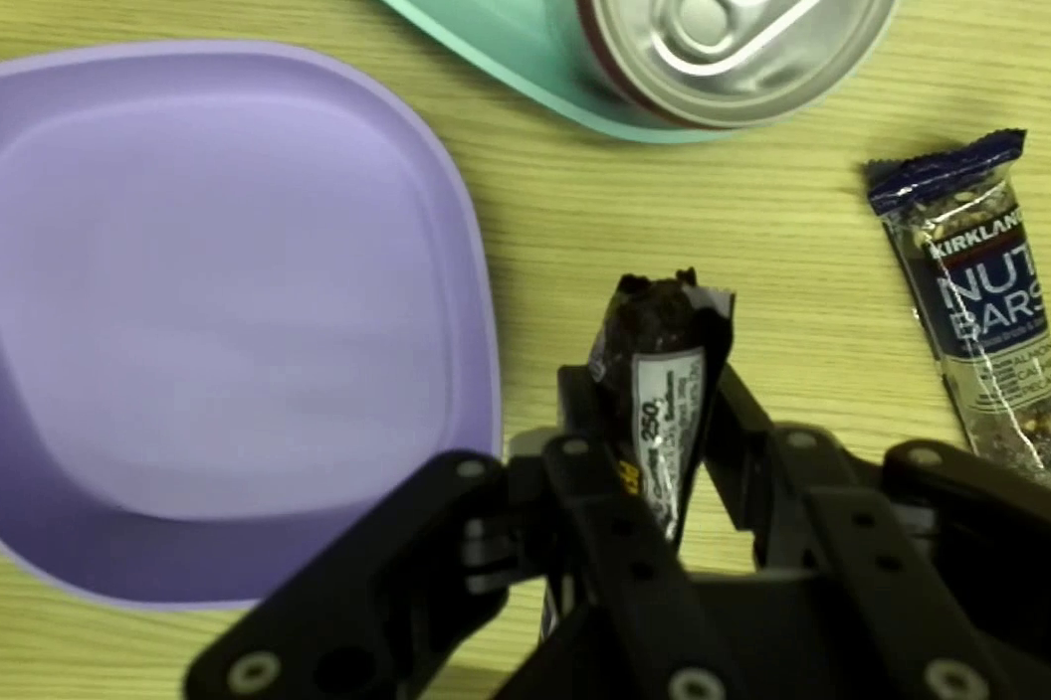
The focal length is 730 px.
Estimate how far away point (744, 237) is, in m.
0.25
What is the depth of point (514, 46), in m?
0.21
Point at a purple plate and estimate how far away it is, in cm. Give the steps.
Pixel: (183, 305)
Edges: (152, 44), (219, 604)
Span in the image = sqrt((219 - 152)^2 + (604 - 44)^2) = 564 px
Real span: about 17.7 cm
Depth = focal length * real span / span in the image = 730 * 17.7 / 564 = 22.9 cm
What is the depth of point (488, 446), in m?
0.25
